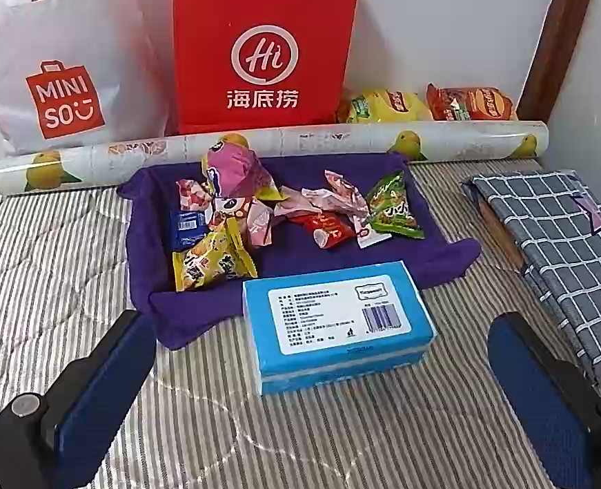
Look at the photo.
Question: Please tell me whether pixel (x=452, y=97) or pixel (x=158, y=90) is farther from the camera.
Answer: Pixel (x=452, y=97).

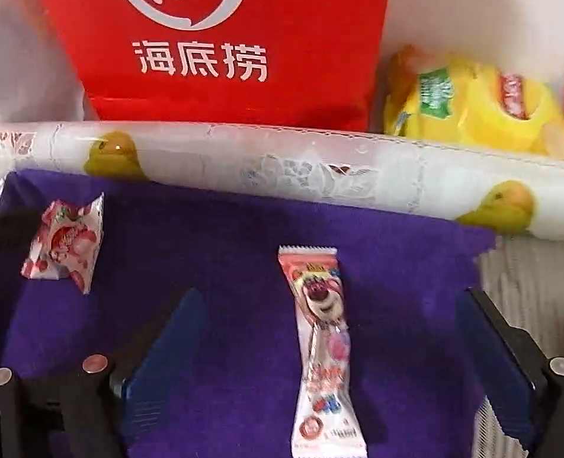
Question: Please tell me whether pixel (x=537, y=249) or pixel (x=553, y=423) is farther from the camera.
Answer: Pixel (x=537, y=249).

